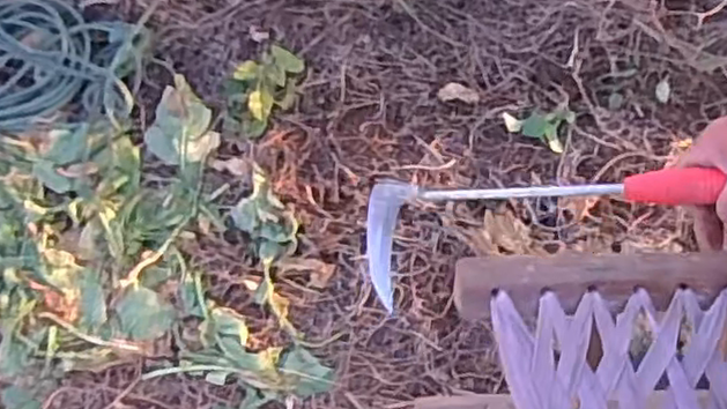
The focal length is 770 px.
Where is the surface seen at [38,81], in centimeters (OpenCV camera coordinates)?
(-52.1, -19.7, 131.3)

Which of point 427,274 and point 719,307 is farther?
point 427,274

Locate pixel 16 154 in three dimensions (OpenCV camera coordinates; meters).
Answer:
(-0.545, -0.078, 1.282)

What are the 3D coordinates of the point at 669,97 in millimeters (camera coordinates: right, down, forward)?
(512, -179, 1259)

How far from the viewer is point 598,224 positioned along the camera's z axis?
1193 mm

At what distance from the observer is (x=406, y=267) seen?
4.007ft

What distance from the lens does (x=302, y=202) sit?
1.25 meters

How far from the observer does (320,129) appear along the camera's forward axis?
1285 millimetres

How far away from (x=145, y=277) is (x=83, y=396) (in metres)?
0.20

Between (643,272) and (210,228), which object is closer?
(643,272)

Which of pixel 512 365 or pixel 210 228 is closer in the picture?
pixel 512 365

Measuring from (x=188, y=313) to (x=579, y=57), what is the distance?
0.76m

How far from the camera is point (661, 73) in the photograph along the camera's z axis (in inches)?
49.12

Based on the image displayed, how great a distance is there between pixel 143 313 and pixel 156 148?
267 millimetres

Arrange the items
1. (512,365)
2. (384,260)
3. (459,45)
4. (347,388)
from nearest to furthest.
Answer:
(512,365), (384,260), (347,388), (459,45)

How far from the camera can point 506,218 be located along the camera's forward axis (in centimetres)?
122.0

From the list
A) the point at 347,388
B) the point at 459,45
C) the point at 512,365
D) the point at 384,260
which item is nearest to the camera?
the point at 512,365

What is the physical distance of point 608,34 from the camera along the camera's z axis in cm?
123.6

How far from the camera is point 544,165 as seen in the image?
4.079ft

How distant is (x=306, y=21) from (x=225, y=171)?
28.5 centimetres

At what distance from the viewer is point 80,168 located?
4.207 ft

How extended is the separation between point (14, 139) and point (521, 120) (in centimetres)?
81.5

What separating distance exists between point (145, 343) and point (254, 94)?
0.42 m
